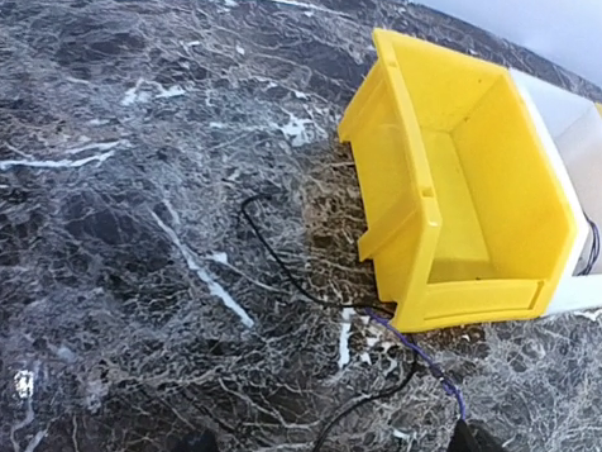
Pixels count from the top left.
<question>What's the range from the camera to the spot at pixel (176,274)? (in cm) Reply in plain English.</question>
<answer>The spot at pixel (176,274) sits 22.6 centimeters from the camera.</answer>
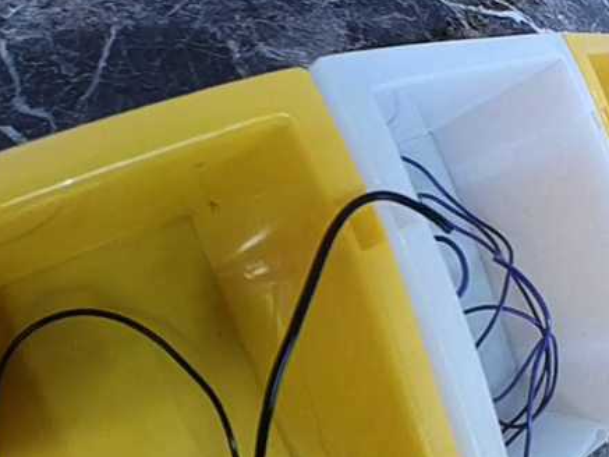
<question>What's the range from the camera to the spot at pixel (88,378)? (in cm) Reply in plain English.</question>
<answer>The spot at pixel (88,378) sits 12.7 centimeters from the camera.</answer>
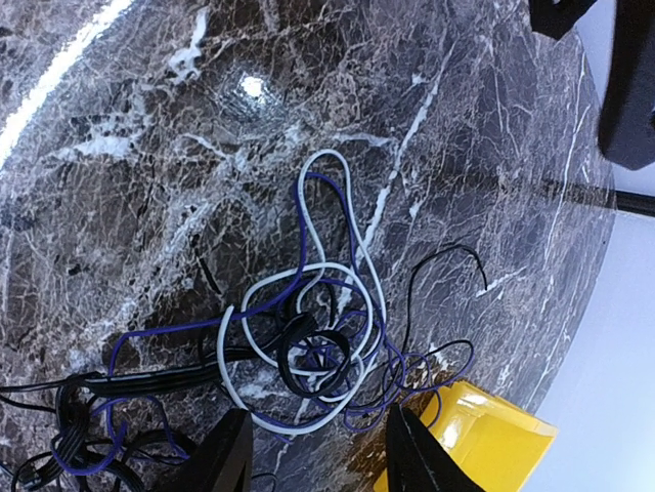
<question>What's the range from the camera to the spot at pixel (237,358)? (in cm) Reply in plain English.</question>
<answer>The spot at pixel (237,358) sits 14.4 centimeters from the camera.</answer>
